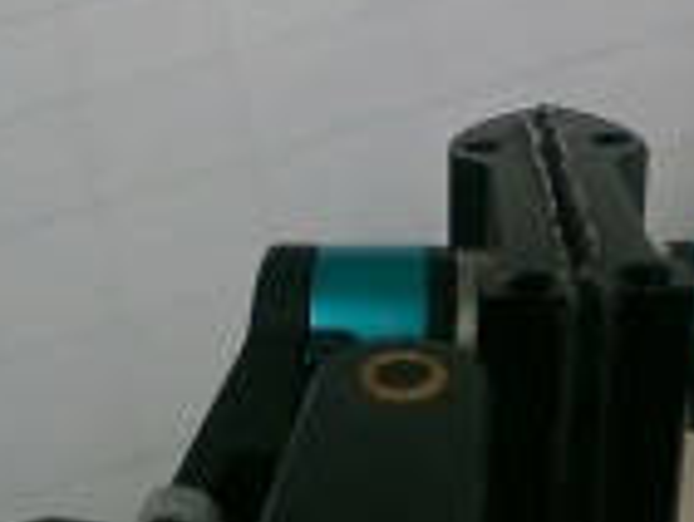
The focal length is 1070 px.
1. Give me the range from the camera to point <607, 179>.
8.8 centimeters
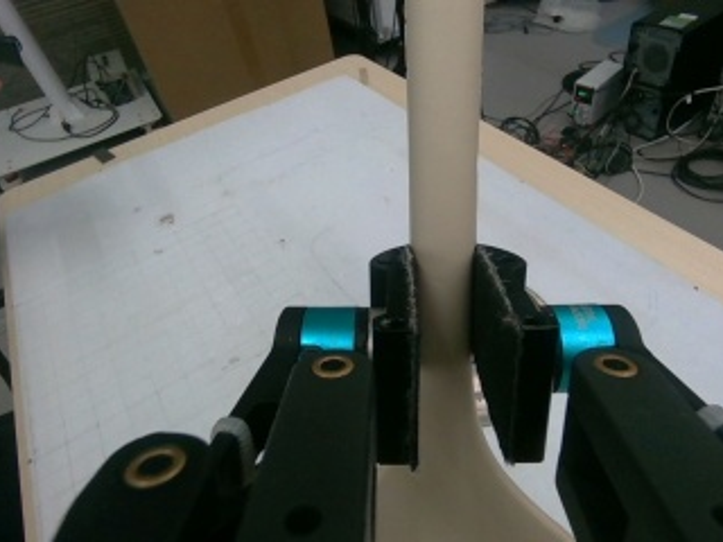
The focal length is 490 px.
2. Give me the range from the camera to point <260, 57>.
199.5 centimeters
